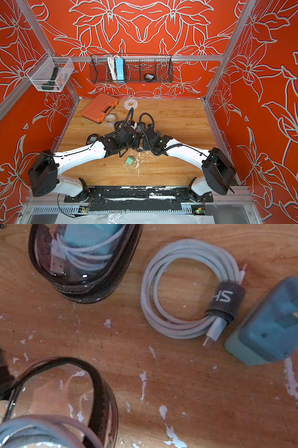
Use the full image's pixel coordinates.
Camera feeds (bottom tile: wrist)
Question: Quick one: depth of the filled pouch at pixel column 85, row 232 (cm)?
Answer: 17.6

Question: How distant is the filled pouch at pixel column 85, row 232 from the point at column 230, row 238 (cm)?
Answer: 11.5

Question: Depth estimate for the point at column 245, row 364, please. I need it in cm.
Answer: 18.1

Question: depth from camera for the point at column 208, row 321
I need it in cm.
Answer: 17.6

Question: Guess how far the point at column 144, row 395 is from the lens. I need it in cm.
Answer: 17.8

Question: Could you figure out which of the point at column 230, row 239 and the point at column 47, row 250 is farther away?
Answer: point at column 230, row 239

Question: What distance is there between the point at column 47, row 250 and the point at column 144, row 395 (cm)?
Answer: 13.2

